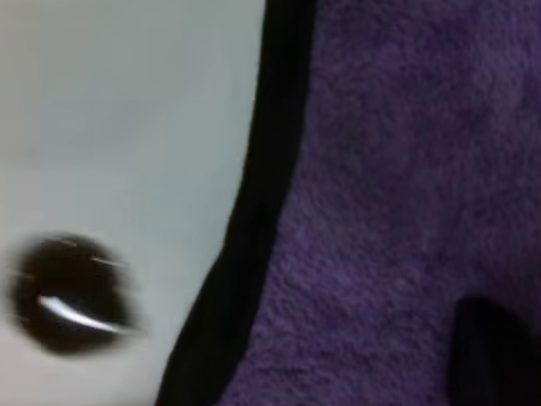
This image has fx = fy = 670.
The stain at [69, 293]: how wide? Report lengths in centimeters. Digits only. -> 3
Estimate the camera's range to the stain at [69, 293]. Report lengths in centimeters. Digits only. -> 15
